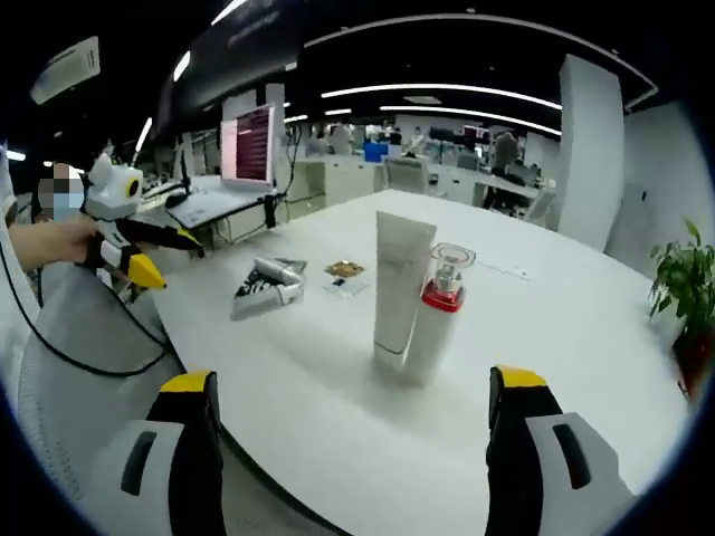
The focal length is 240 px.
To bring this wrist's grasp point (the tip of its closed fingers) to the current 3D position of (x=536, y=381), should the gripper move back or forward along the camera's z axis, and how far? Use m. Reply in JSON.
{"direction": "back", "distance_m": 0.055}

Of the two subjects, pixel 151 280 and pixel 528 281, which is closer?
pixel 151 280

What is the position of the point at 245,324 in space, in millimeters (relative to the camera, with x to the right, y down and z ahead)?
(-173, 89, 346)

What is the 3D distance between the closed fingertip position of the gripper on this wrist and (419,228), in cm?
12.2

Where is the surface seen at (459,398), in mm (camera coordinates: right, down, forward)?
(129, 156, 235)

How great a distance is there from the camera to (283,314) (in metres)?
0.373

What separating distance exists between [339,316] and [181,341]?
10.60 inches

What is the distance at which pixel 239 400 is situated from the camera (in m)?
0.229

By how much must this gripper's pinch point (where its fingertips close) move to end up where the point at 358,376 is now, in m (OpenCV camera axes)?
(-0.005, 0.078, 0.145)

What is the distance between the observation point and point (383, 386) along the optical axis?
25.8 cm

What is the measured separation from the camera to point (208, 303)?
387 mm

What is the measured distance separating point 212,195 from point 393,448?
29.75 inches

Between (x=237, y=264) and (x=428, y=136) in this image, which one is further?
(x=428, y=136)

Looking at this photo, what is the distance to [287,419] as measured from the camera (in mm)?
216

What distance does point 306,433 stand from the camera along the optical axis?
202mm

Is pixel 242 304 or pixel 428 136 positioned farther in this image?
pixel 428 136

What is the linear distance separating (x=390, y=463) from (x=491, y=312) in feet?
1.022

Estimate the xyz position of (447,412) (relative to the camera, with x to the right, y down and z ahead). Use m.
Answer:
(0.108, 0.165, 0.220)

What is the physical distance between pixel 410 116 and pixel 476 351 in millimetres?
6402

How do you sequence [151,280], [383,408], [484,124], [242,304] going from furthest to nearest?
[484,124] > [242,304] > [383,408] > [151,280]

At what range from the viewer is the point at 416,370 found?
0.251 meters

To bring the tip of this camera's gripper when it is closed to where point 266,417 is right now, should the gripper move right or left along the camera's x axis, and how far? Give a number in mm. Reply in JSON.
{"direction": "left", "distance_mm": 109}

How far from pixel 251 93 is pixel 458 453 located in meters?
5.275

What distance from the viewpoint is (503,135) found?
9.911 feet

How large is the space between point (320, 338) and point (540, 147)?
6.208 metres

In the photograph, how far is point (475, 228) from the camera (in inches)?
29.39

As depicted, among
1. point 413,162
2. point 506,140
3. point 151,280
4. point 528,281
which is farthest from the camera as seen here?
point 506,140
